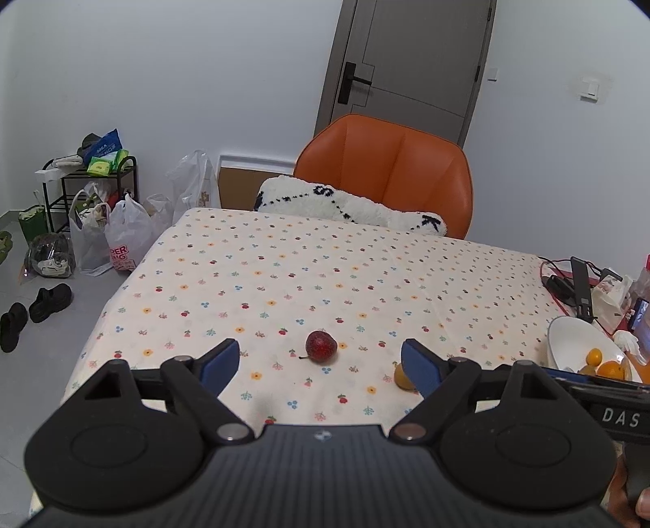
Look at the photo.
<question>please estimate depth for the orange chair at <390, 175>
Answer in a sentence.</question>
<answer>Relative to the camera, the orange chair at <390, 175> sits at a depth of 78.4 cm.</answer>
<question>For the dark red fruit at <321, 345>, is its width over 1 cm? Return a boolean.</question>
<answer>True</answer>
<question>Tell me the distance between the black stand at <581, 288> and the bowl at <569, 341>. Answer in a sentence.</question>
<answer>The 3D distance between the black stand at <581, 288> and the bowl at <569, 341> comes to 17.8 cm.</answer>
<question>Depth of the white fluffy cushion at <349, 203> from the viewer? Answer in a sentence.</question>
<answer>In camera coordinates, the white fluffy cushion at <349, 203> has a depth of 71.6 cm.</answer>
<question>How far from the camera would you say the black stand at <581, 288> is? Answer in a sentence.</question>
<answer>From where the picture was taken, the black stand at <581, 288> is about 38.1 cm away.</answer>
